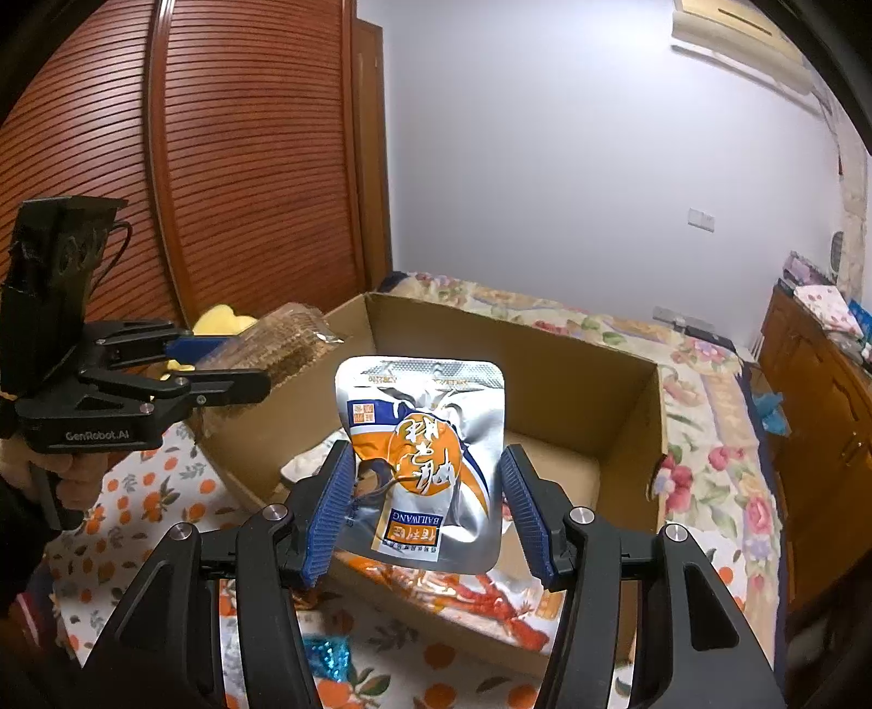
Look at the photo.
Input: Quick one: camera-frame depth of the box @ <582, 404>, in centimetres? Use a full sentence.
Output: The box @ <582, 404> sits 28.6 centimetres from the camera.
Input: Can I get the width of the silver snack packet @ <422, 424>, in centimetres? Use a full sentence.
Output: To grasp the silver snack packet @ <422, 424>, the gripper must open about 4.9 centimetres.
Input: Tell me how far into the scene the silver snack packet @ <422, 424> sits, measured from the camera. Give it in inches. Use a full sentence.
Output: From the viewpoint of this photo, the silver snack packet @ <422, 424> is 4.6 inches away.
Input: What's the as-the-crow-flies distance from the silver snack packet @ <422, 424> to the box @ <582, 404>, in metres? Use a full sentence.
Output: The straight-line distance between the silver snack packet @ <422, 424> and the box @ <582, 404> is 0.223 metres.
